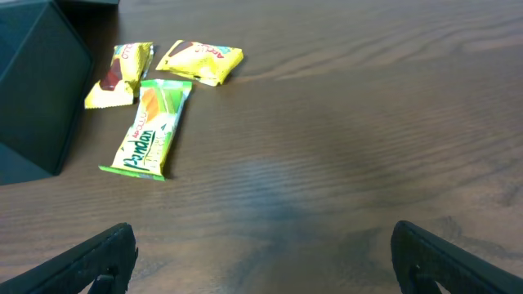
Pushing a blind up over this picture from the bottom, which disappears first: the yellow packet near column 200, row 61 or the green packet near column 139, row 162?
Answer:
the green packet
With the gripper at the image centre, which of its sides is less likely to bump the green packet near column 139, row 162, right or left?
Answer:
right
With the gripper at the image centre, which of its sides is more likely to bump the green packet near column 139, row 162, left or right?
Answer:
left
